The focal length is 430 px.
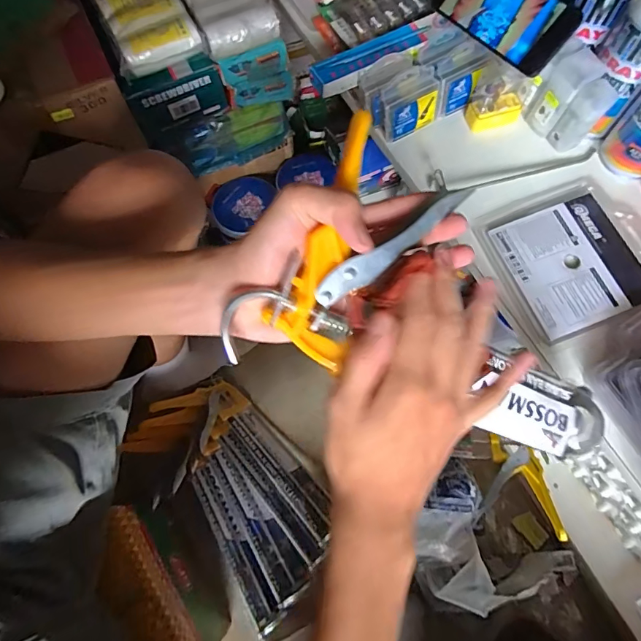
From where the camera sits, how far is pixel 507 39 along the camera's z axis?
1.407ft

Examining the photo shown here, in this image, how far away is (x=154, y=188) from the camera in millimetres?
338

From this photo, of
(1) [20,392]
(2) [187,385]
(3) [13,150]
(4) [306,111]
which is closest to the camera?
(1) [20,392]

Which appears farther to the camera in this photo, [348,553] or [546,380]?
[546,380]

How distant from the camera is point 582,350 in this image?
43.1 cm

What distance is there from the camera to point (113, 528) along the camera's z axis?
539 mm

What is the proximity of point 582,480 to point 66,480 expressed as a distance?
26.15 inches

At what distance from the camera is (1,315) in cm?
29.7

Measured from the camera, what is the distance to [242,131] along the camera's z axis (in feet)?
2.111

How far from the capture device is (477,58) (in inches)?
18.40

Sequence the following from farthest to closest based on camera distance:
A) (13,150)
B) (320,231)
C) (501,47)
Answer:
(13,150)
(501,47)
(320,231)

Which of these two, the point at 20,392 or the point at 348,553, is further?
the point at 20,392

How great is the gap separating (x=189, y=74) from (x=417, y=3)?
1.014 feet

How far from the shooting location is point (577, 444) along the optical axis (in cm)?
38.1

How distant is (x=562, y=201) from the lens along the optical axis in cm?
46.8

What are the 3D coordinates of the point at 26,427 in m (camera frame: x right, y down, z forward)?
(-0.235, 0.081, 0.374)

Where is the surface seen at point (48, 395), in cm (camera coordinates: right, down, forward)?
(-21.8, 5.6, 37.0)

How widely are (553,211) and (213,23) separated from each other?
45.8cm

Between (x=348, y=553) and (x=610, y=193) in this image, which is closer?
(x=348, y=553)

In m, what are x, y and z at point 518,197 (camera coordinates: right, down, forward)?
(0.234, -0.147, 0.482)

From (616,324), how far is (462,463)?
33.0cm

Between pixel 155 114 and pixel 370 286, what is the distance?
434mm

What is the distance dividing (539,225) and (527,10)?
0.232 m
